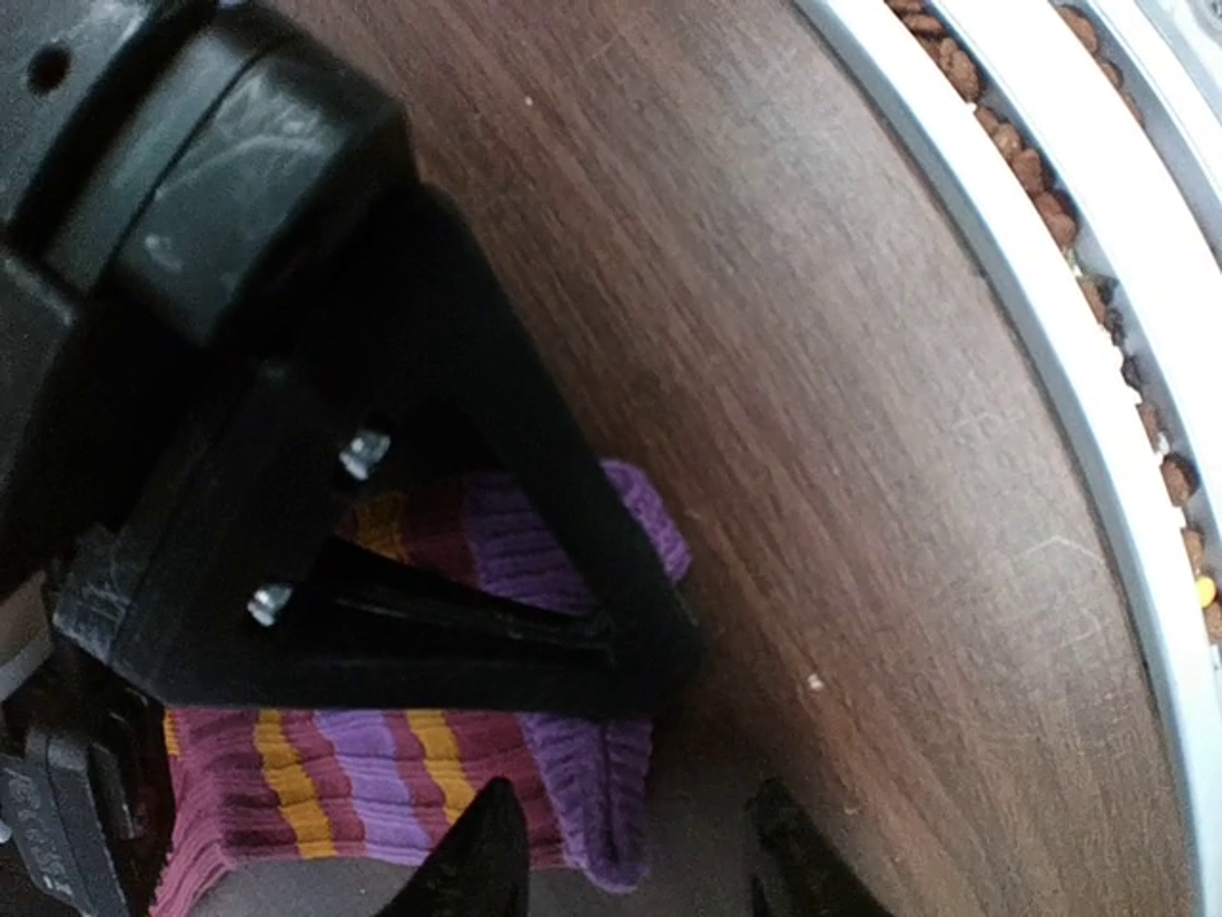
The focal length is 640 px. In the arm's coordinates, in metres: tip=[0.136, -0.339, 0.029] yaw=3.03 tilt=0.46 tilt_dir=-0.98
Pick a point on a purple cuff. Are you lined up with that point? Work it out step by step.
Purple cuff: pixel (596, 791)
Going straight down, the gripper lands at: (664, 759)
Gap right in the image ≈ -0.011 m
Gap up in the image ≈ -0.004 m
Image right, in the arm's axes = (cos(yaw), sin(yaw)) = (cos(3.03), sin(3.03)) = (-0.994, 0.111)
Image up, in the arm's axes = (-sin(yaw), cos(yaw)) = (-0.111, -0.994)
Move = gap right × image right + gap up × image up = -0.011 × (-0.994, 0.111) + (-0.004) × (-0.111, -0.994) = (0.011, 0.003) m
Goal = tip + move = (0.136, -0.339) + (0.011, 0.003) = (0.147, -0.336) m
Length of the move = √(0.011² + 0.003²) = 0.011 m
Lined up (within 0.02 m)? 0.011 < 0.02, so yes
